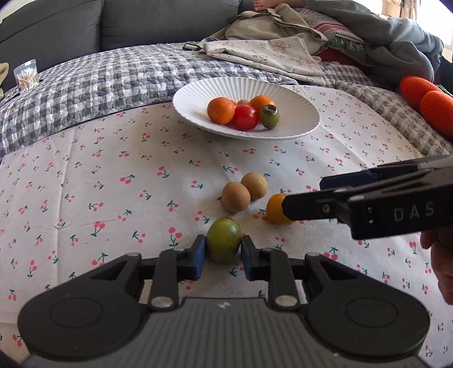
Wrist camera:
Operator: If I drew a straight line from the small brown fruit at [235, 194] to the red tomato at [246, 118], how long would it be?
Robot: The 3D distance between the small brown fruit at [235, 194] and the red tomato at [246, 118] comes to 13.3 centimetres.
Operator: Jaw opening for the small brown fruit at [235, 194]?
Robot: From the image, the width of the small brown fruit at [235, 194] is estimated at 2.6 centimetres.
Operator: Tell me which of the red tomato and the small brown fruit at [235, 194] sits nearer to the lens.
Robot: In this photo, of the red tomato and the small brown fruit at [235, 194], the one closer to the camera is the small brown fruit.
